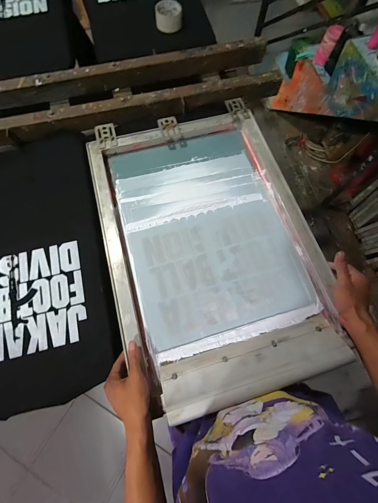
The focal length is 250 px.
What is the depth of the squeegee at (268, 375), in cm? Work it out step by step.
Edge pixels: (160, 398), (343, 338)
Real size ≈ 36.2 cm
Size in the image = √((343 - 160)² + (398 - 338)²) = 193 px
Distance = focal length × real size / size in the image = 250 × 36.2 / 193 = 46.9 cm
